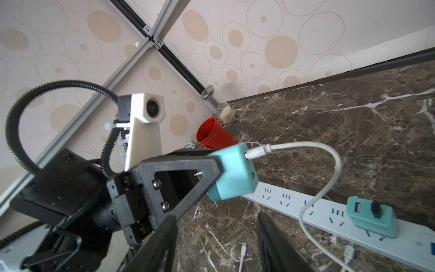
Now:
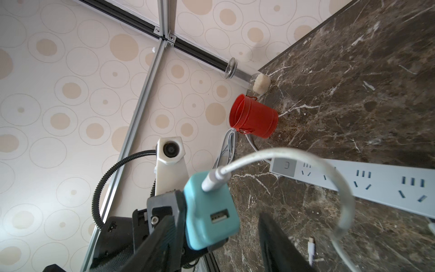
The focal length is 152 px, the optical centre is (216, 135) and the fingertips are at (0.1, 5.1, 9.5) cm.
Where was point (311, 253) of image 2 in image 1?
[243, 254]
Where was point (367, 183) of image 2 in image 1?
[287, 202]
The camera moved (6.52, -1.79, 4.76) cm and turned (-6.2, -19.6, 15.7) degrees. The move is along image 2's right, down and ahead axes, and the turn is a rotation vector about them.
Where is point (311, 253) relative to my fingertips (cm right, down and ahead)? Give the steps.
Match in image 1: (243, 254)
Lens distortion: small, but non-square pixels can throw off triangulation
Estimated depth ≈ 25.2 cm
Right of the camera ≈ 15.8 cm
Down from the camera ≈ 18.4 cm
From the fingertips = (right, down, depth) − fingertips = (15.8, 18.4, 25.2) − (0.1, 5.1, 9.5) = (15.7, 13.3, 15.7) cm
Between the fingers? no
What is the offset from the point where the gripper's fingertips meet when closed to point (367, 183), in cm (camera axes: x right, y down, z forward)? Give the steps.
Match in image 1: (287, 202)
Lens distortion: small, but non-square pixels can throw off triangulation
Estimated depth ≈ 19.2 cm
Right of the camera ≈ 19.1 cm
Down from the camera ≈ 5.6 cm
From the fingertips = (right, down, depth) − fingertips = (19.1, 5.6, 19.2) − (0.1, 5.1, 9.5) = (19.0, 0.5, 9.7) cm
Between the fingers? no
